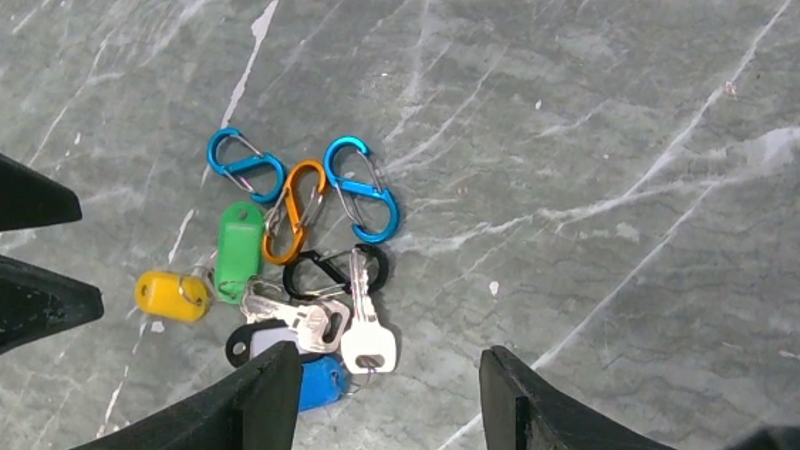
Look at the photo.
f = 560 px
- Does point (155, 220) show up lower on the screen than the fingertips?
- No.
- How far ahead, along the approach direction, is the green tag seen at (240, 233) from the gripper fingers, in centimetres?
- 10.7 cm ahead.
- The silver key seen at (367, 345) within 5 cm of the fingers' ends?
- No.
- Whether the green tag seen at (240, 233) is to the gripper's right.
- No.
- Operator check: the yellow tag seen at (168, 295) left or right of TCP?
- Left, as far as I can tell.
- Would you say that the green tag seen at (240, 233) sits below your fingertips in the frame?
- No.
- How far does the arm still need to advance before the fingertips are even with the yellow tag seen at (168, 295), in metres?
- The yellow tag seen at (168, 295) is 0.093 m ahead.
